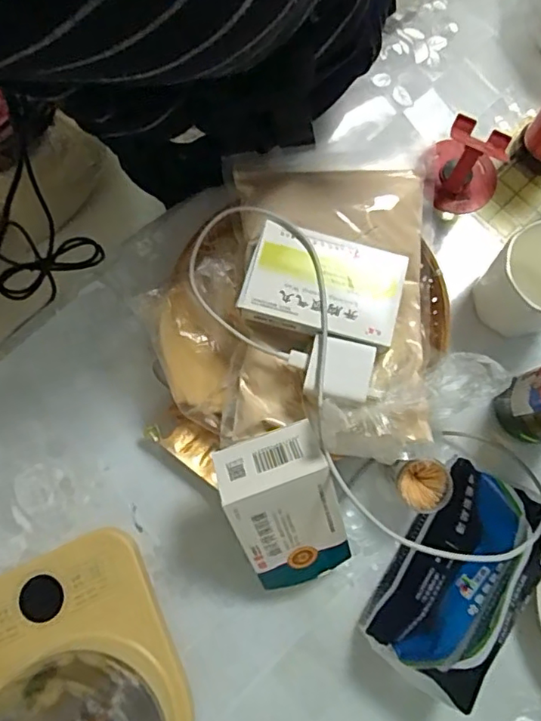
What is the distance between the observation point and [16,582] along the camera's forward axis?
0.49m

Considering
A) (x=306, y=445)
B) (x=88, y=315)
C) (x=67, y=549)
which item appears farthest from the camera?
(x=88, y=315)

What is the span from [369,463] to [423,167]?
11.29 inches

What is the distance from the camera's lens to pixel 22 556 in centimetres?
52.5

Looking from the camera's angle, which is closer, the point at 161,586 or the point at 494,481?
the point at 494,481

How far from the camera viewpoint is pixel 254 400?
1.560ft

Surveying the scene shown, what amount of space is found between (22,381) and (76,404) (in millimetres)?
61

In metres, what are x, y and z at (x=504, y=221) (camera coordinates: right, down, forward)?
(0.251, -0.149, 0.568)

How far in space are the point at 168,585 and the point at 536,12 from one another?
0.71 meters

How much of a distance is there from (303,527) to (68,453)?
0.24 metres

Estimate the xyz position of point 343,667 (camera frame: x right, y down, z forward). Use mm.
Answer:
(65, 267, 498)

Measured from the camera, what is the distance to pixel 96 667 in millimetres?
432

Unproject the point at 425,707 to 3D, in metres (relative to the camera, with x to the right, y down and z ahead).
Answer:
(0.134, 0.298, 0.492)

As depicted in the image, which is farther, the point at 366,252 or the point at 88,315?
the point at 88,315

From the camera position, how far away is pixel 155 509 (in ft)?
1.72

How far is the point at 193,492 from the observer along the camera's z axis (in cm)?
52.8

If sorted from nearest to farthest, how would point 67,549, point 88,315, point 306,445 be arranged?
point 306,445 < point 67,549 < point 88,315

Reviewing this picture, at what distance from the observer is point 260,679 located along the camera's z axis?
0.50m

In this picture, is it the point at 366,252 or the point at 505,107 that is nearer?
the point at 366,252

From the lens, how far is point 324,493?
417 mm

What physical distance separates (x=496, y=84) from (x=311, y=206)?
11.90 inches

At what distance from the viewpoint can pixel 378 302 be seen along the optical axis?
445 millimetres

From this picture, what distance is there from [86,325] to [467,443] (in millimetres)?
391
